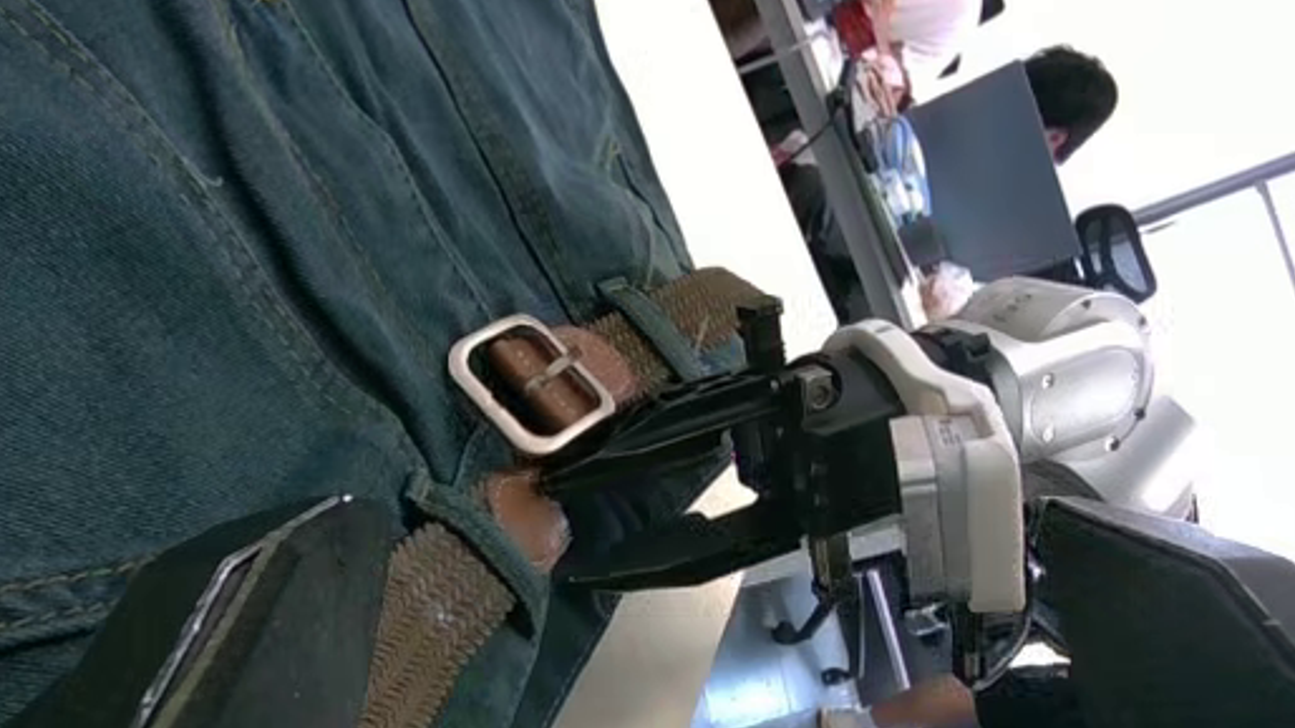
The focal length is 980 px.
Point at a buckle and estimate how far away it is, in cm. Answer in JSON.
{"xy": [517, 371], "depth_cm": 26.9}
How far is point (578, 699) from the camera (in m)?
0.300
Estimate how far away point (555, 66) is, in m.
0.396
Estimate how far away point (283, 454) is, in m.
0.206
